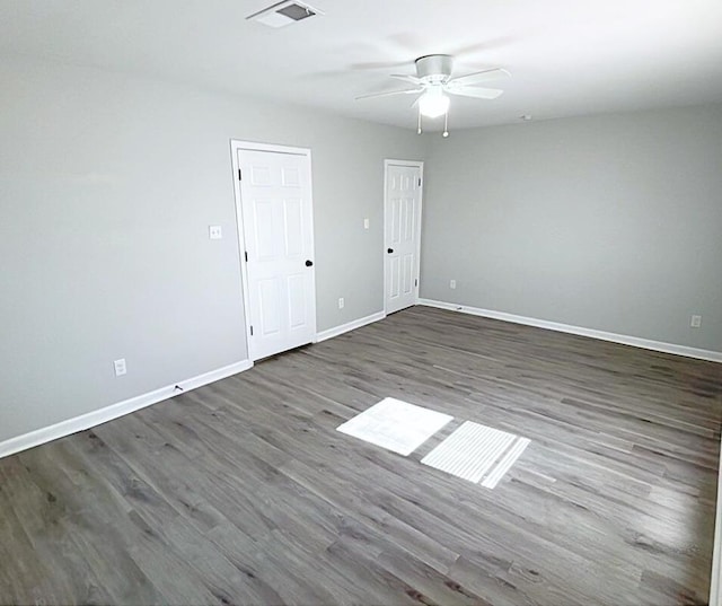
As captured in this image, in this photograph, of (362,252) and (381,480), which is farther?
(362,252)

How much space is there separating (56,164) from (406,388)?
3140 mm

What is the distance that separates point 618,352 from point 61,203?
17.5 ft

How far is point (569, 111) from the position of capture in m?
4.45

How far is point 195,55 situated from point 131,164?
40.0 inches

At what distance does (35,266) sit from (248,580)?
2416mm

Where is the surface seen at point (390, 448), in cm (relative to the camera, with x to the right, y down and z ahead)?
(21, 100, 291)

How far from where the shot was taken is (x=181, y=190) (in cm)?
349

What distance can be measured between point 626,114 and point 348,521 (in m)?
4.87

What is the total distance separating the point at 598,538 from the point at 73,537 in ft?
8.81

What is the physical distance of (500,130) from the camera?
5410 millimetres

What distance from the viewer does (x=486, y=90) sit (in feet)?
9.27

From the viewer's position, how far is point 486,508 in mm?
2365

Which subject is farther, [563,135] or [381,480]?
[563,135]

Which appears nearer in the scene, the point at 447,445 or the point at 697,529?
the point at 697,529

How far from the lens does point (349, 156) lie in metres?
4.98

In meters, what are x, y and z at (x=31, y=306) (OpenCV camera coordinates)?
(-2.22, 0.02, 2.85)

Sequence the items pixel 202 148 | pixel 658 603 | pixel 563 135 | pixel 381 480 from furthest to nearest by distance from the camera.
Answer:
pixel 563 135
pixel 202 148
pixel 381 480
pixel 658 603

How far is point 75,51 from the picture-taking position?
254 cm

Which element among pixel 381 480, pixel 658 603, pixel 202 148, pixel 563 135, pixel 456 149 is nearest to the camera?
pixel 658 603

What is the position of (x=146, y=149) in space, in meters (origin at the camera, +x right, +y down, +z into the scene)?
(-1.65, -1.18, 3.24)

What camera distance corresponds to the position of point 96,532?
221 centimetres

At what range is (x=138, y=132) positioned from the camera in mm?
3184
